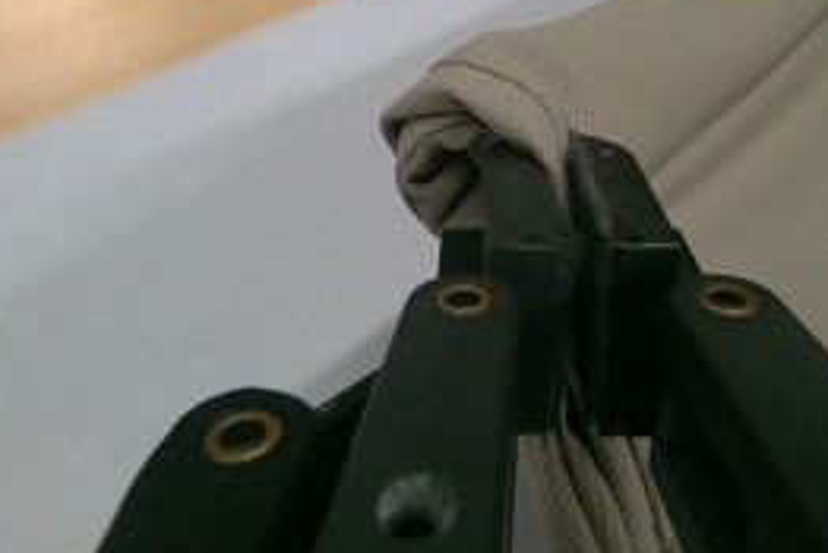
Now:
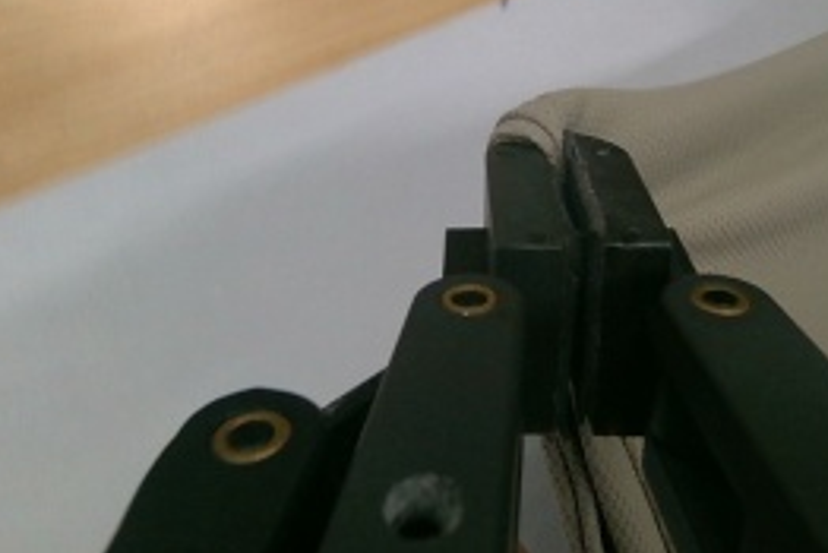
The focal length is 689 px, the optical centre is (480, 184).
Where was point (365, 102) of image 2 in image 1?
[224, 86]
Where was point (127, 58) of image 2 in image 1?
out of view
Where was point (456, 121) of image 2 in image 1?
[311, 99]
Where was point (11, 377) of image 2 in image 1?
out of view
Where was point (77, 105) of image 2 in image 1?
out of view
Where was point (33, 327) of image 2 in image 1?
out of view
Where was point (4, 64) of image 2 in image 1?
out of view
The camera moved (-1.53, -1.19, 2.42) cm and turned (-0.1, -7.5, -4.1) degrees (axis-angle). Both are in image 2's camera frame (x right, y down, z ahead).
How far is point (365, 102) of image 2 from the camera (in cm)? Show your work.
Same point in image 1: (224, 86)
Lens distortion: small
Corrected for the turn = (224, 86) rotated by (0.1, 7.5, 4.1) degrees = (330, 74)
Disparity in x = 330 − 365 = -35 px
Pixels from centre = 330 − 480 = -150 px
Depth = (focal length × move right − pixels from centre × move ahead) ÷ disparity = (689 × (-1.53) − (-150) × 2.42) ÷ (-35) = (-1054.17 − (-363)) ÷ (-35) = -691.17 ÷ (-35) = 19.7 cm
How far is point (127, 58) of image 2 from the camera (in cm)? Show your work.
Same point in image 1: out of view, so can't triangulate
Depth ≈ 20.6 cm
